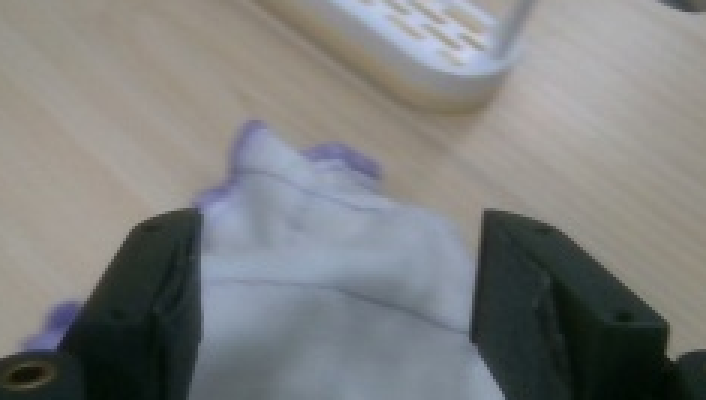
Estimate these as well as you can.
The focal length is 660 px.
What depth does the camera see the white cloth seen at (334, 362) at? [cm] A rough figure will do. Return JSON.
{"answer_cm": 19}
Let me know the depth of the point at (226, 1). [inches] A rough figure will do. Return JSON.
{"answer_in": 13}
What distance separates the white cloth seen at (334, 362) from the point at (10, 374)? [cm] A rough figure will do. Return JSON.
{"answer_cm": 14}
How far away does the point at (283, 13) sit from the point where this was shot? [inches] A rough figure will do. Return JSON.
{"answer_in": 12}
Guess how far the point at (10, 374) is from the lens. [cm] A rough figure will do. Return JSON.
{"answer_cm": 6}
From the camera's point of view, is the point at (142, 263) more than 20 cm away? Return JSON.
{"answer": false}
